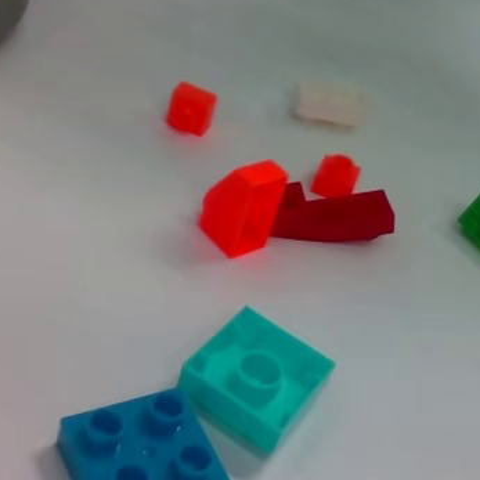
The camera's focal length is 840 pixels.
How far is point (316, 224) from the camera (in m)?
0.297
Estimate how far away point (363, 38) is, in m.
0.464
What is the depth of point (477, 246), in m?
0.332
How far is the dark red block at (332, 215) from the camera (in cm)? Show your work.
Physical span ≈ 4.3 cm
Edge pixels: (278, 215), (393, 215)
Span in the image = 393 - 278 = 115 px
Depth = focal length × physical span / span in the image = 840 × 4.3 / 115 = 31.4 cm
